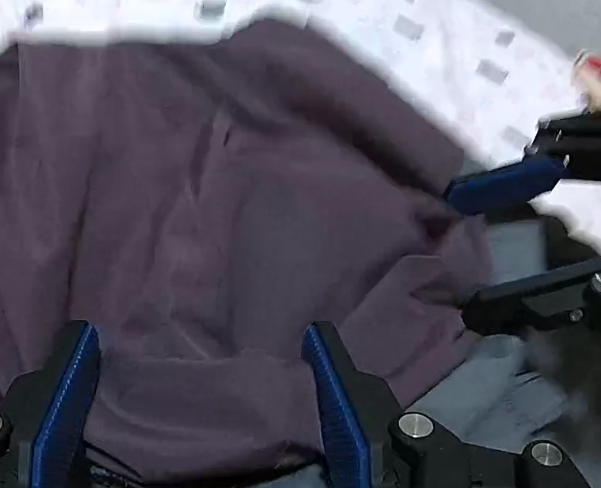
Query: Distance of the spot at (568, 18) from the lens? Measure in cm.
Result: Approximately 114.1 cm
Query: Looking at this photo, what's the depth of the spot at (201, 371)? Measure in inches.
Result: Approximately 4.3 in
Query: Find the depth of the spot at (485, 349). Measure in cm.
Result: Approximately 15.7 cm
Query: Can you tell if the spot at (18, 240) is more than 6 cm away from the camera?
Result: Yep
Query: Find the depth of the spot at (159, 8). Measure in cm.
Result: Approximately 39.6 cm
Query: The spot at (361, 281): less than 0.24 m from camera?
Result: Yep
